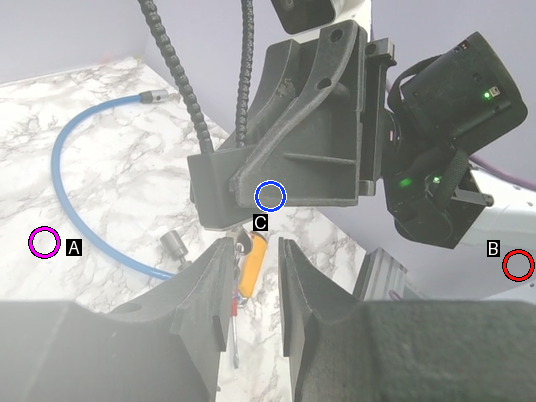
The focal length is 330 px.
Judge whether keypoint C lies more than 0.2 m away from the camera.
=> no
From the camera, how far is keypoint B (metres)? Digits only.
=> 0.679
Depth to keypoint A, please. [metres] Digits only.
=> 0.425
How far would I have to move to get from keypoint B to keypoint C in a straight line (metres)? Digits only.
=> 0.755
